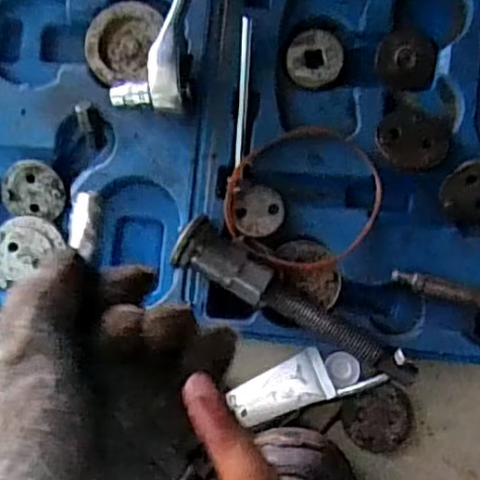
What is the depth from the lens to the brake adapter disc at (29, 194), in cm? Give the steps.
Edge pixels: (0, 192), (66, 192)
Actual span parallel to the image plane ≈ 4.1 cm
Span in pixels = 66 − 0 = 66 px
Focal length ≈ 670 px
Distance from the camera = focal length × actual span ÷ span in pixels = 670 × 4.1 ÷ 66 = 41.6 cm
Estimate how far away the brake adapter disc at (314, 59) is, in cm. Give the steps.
Edge pixels: (314, 28), (314, 89)
Actual span parallel to the image plane ≈ 3.6 cm
Span in pixels = 89 − 28 = 61 px
Distance from the camera = focal length × actual span ÷ span in pixels = 670 × 3.6 ÷ 61 = 39.5 cm
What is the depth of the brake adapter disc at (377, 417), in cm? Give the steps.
Edge pixels: (340, 417), (414, 417)
Actual span parallel to the image plane ≈ 4.4 cm
Span in pixels = 414 − 340 = 74 px
Distance from the camera = focal length × actual span ÷ span in pixels = 670 × 4.4 ÷ 74 = 39.8 cm
